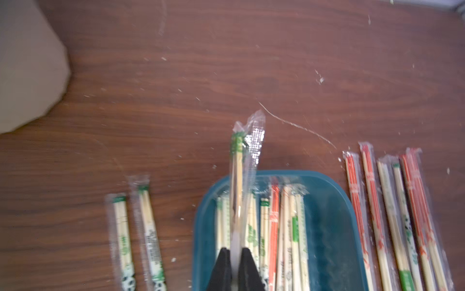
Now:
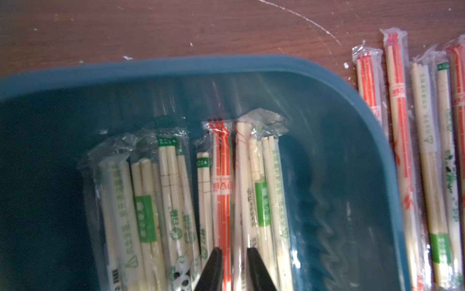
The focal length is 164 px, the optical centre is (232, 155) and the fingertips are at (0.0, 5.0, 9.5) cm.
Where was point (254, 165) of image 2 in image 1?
[292, 208]
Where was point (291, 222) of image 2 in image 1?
[309, 243]
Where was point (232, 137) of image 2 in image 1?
[280, 193]
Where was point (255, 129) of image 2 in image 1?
[293, 191]
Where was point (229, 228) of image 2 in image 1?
[276, 241]
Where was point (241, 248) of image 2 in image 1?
[282, 253]
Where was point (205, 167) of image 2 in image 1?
[266, 206]
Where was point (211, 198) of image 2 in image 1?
[268, 223]
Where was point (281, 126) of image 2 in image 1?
[305, 190]
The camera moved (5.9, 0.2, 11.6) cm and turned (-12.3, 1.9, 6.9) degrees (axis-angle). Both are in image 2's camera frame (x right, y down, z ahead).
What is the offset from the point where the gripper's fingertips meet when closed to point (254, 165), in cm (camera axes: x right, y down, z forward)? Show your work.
In image 1: (292, 208)
Lens distortion: small
Corrected for the turn = (292, 208) rotated by (12.3, -1.9, -6.9) degrees = (287, 164)
Shift in x = 287 - 254 = 33 px
Pixels from centre = 287 - 232 = 55 px
Depth = (focal length * move right - pixels from centre * move ahead) / shift = (164 * 5.9 - 55 * 11.6) / 33 = (967.6 - 638) / 33 = 329.6 / 33 = 10.0 cm
Right of the camera = (x - centre x) * depth / focal length = (254 - 232) * 10.0 / 164 = 1.3 cm
Down from the camera = (y - centre y) * depth / focal length = (165 - 155) * 10.0 / 164 = 0.6 cm
From the fingertips = (right, down, depth) - fingertips = (1.3, 0.6, 10.0) - (0.0, 5.0, 9.5) = (1.3, -4.4, 0.5) cm
Is that point where the fingertips would close? no
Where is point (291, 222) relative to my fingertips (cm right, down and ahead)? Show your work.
In image 1: (309, 243)
Lens distortion: small, but non-square pixels can throw off triangulation
Depth: about 12.1 cm
Right of the camera: about 4.4 cm
Down from the camera: about 4.5 cm
From the fingertips = (right, down, depth) - fingertips = (4.4, 4.5, 12.1) - (0.0, 5.0, 9.5) = (4.4, -0.5, 2.6) cm
Is that point where the fingertips would close? no
